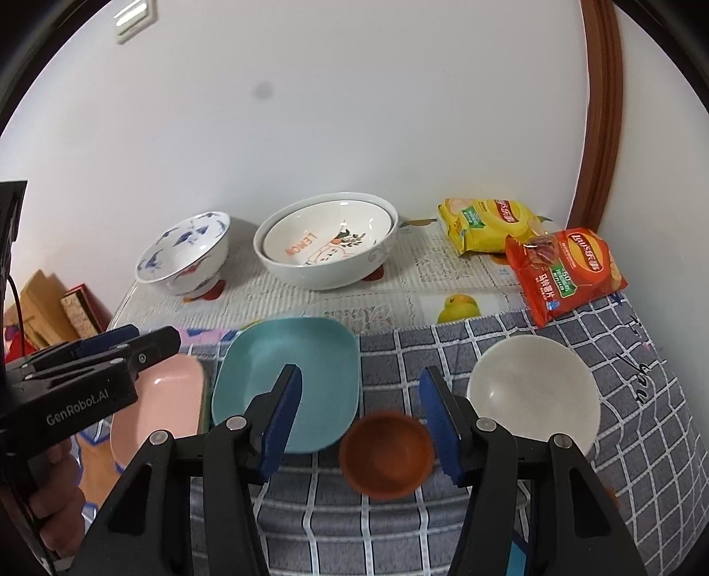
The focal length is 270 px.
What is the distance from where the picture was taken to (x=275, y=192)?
41.8cm

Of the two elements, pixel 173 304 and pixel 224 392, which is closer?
pixel 224 392

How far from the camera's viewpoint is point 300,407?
24.3cm

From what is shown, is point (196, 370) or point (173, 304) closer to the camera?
point (196, 370)

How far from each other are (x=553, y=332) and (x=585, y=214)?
14.75 inches

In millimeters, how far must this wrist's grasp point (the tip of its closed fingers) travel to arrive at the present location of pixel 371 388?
132

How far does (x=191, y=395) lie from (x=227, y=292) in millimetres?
182

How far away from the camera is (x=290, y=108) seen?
0.326m

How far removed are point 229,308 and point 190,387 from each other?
0.135m

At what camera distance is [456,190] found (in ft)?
1.428

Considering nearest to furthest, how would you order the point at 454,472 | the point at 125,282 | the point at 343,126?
the point at 454,472 < the point at 343,126 < the point at 125,282

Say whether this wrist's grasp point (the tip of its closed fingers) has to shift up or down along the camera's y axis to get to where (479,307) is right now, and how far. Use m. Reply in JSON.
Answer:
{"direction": "up", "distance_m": 0.030}

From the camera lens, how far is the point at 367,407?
239mm

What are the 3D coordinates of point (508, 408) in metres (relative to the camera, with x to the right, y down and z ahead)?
(0.129, 0.092, 0.201)

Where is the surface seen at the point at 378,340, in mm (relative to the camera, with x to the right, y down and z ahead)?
(20, 41, 289)

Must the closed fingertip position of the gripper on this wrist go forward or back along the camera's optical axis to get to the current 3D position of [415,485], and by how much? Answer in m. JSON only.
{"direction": "forward", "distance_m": 0.032}

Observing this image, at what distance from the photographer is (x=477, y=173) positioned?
1.349 feet

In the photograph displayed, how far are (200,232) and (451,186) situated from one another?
0.455 m

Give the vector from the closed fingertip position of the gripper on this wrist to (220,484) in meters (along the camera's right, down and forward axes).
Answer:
(-0.035, 0.008, -0.080)

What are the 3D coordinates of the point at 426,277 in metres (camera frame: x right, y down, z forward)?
(0.089, -0.033, 0.356)

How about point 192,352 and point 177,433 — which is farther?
point 192,352

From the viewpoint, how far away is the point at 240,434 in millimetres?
68

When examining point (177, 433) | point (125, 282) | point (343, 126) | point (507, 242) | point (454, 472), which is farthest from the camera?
point (125, 282)

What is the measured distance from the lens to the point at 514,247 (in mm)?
306

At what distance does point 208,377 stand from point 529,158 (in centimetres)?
60.4

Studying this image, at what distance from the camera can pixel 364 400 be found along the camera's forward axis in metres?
0.244

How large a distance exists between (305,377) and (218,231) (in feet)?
1.026
